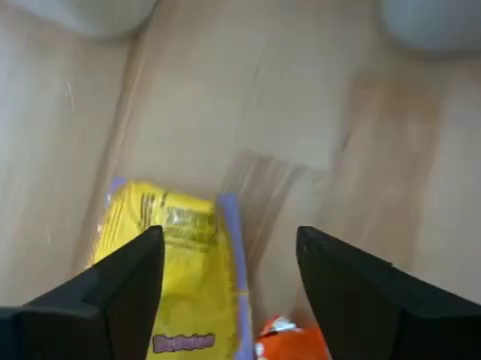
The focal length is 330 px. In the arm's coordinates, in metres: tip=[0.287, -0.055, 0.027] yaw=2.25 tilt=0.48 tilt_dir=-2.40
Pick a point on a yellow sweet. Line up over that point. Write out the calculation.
Yellow sweet: at (174, 275)
Where the gripper would land: (228, 236)
Offset right in the image ~ -0.022 m
Offset up in the image ~ -0.014 m
Image right, in the arm's axes = (cos(yaw), sin(yaw)) = (cos(2.25), sin(2.25)) = (-0.628, 0.778)
Image up, in the arm's axes = (-sin(yaw), cos(yaw)) = (-0.778, -0.628)
Move = offset right * image right + offset up * image up = -0.022 * (-0.628, 0.778) + (-0.014) * (-0.778, -0.628) = (0.025, -0.008) m
Goal = tip + move = (0.287, -0.055) + (0.025, -0.008) = (0.312, -0.063) m
Distance to move = sqrt(0.025**2 + (-0.008)**2) = 0.026 m
Lined up to begin with (within 0.02 m)? 0.026 >= 0.02, so no
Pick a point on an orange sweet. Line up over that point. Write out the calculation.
Orange sweet: at (285, 340)
Where the gripper would land: (228, 236)
Offset right in the image ~ 0.021 m
Offset up in the image ~ -0.040 m
Image right, in the arm's axes = (cos(yaw), sin(yaw)) = (cos(2.25), sin(2.25)) = (-0.628, 0.778)
Image up, in the arm's axes = (-sin(yaw), cos(yaw)) = (-0.778, -0.628)
Move = offset right * image right + offset up * image up = 0.021 * (-0.628, 0.778) + (-0.040) * (-0.778, -0.628) = (0.018, 0.041) m
Goal = tip + move = (0.287, -0.055) + (0.018, 0.041) = (0.305, -0.014) m
Distance to move = sqrt(0.018**2 + 0.041**2) = 0.045 m
Lined up to begin with (within 0.02 m)? 0.045 >= 0.02, so no
